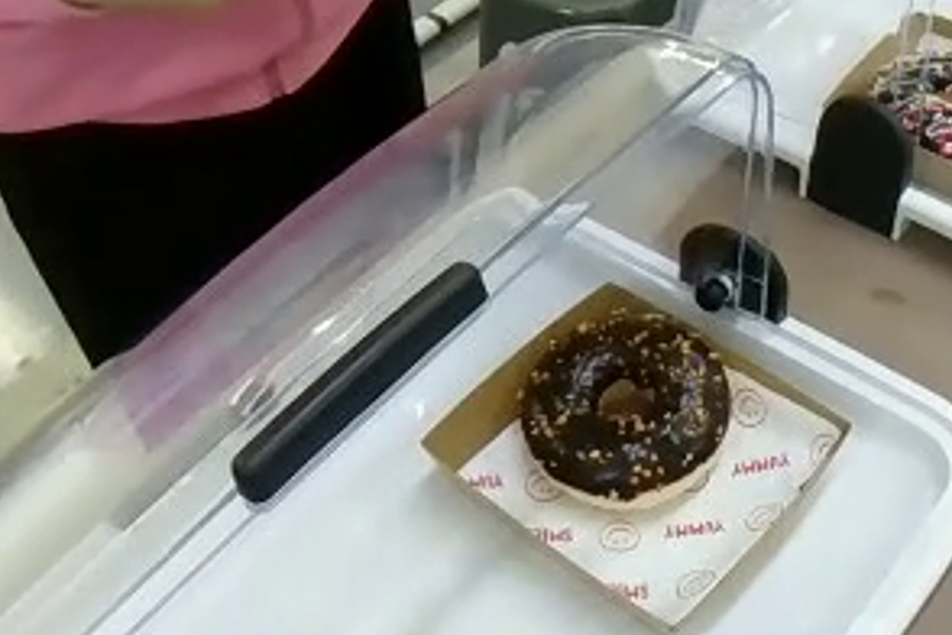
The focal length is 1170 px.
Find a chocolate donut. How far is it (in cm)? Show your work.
Location: (623, 406)
Endpoints: (573, 490), (682, 325)
Span in pixels = sqrt((682 - 573)^2 + (490 - 325)^2) = 198 px
Real span: about 9.0 cm
Depth = focal length * real span / span in pixels = 1170 * 9.0 / 198 = 53.2 cm
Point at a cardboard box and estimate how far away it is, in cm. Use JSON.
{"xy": [658, 562], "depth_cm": 50.1}
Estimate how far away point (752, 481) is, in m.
0.521
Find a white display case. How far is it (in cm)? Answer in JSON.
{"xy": [105, 584], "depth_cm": 29.6}
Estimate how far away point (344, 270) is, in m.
0.352
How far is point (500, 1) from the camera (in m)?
1.657
